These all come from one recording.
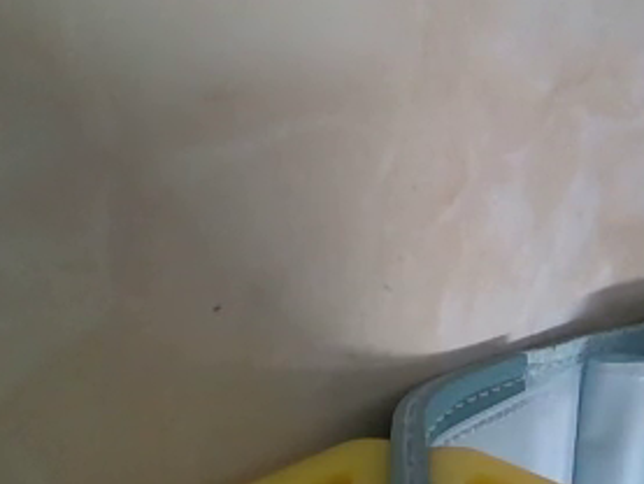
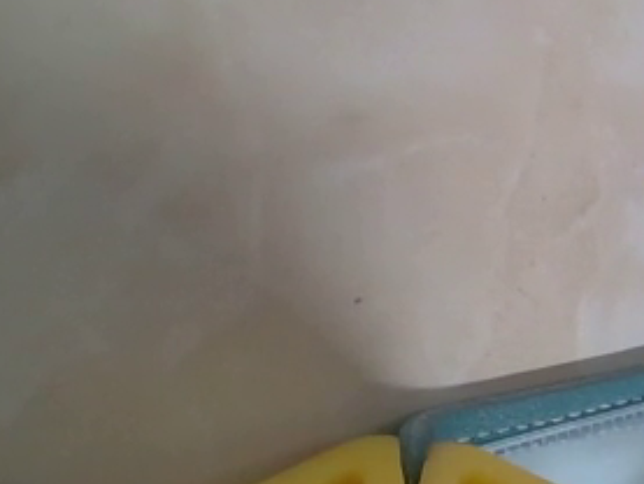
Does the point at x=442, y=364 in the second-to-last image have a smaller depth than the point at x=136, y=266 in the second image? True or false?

false

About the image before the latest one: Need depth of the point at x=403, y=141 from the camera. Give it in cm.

9.7 centimetres

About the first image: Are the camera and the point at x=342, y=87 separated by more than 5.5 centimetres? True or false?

true

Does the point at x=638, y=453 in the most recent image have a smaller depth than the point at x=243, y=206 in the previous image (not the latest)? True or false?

false

